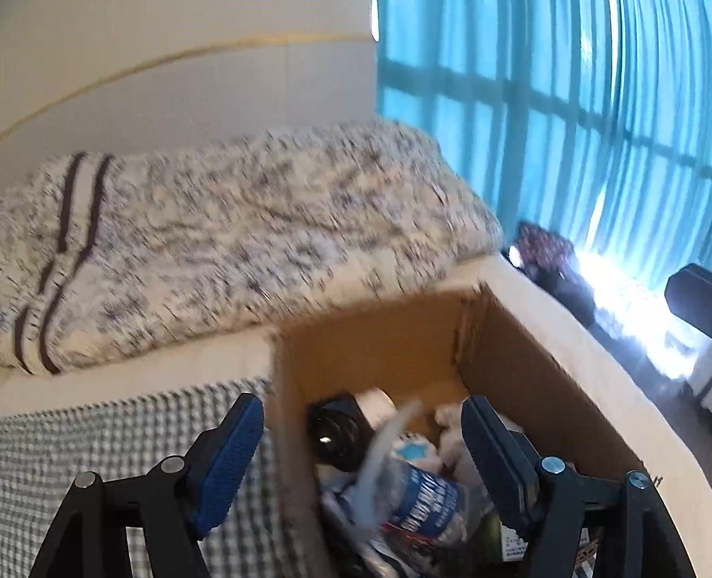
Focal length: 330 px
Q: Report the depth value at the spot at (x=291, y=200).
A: 65.9 centimeters from the camera.
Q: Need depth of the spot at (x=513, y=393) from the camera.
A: Its depth is about 30.0 centimeters.
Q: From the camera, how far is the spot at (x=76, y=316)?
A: 45.6 centimeters or so.
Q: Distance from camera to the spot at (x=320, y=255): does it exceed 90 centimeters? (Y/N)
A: N
